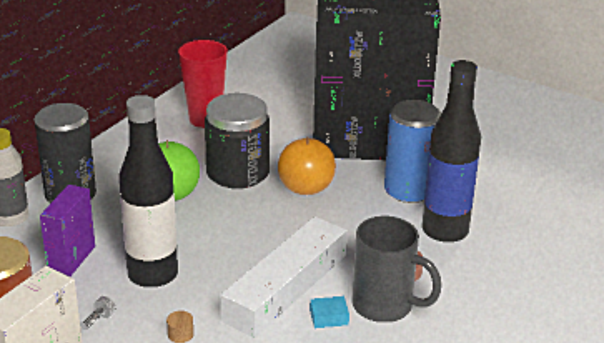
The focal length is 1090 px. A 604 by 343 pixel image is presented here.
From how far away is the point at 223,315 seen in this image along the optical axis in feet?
3.99

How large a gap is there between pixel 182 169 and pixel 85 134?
0.416 feet

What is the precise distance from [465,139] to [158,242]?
375 millimetres

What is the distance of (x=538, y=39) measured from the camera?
166.8 cm

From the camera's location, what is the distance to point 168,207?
4.025 feet

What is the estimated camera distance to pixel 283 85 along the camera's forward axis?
1.68 meters

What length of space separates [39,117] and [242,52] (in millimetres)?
494

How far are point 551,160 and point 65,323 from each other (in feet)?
2.52

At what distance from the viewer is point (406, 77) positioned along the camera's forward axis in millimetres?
1437

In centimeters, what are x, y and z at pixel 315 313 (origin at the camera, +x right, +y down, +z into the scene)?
(1.5, 15.8, 121.4)

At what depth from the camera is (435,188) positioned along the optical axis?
1324 millimetres

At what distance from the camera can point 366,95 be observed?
1.46 meters

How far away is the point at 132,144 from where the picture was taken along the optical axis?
1186 millimetres

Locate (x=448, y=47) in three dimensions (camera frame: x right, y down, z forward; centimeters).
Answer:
(23.7, -20.0, 176.4)

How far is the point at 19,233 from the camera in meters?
1.35

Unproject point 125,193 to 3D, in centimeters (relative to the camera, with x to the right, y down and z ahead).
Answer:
(-19.5, 2.5, 120.9)
